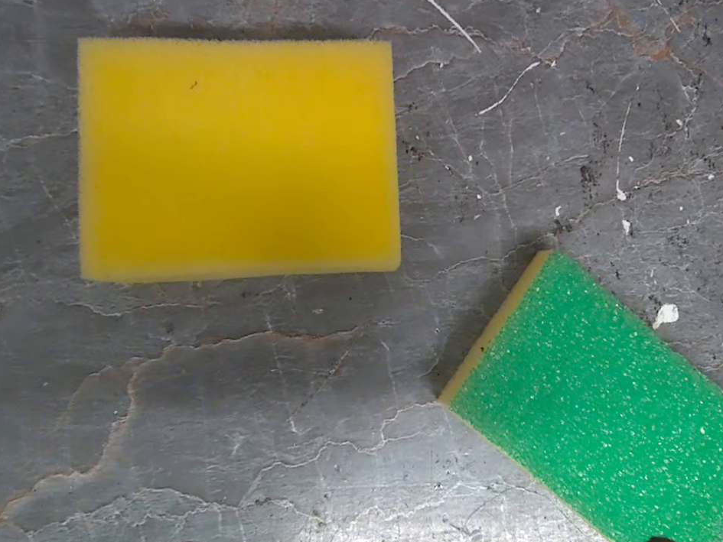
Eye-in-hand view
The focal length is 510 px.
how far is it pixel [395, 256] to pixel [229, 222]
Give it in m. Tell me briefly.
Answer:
The straight-line distance between pixel [395, 256] and pixel [229, 222] is 0.054 m.
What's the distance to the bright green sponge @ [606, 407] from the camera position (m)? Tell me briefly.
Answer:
The z-distance from the camera to the bright green sponge @ [606, 407] is 0.176 m.
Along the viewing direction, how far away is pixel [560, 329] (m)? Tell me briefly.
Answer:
The range from the camera to pixel [560, 329] is 0.178 m.
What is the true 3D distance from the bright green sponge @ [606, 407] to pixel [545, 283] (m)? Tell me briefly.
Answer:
The straight-line distance between the bright green sponge @ [606, 407] and pixel [545, 283] is 0.048 m.
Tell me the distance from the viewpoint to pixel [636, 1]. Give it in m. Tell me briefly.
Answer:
Pixel [636, 1] has a depth from the camera of 0.208 m.
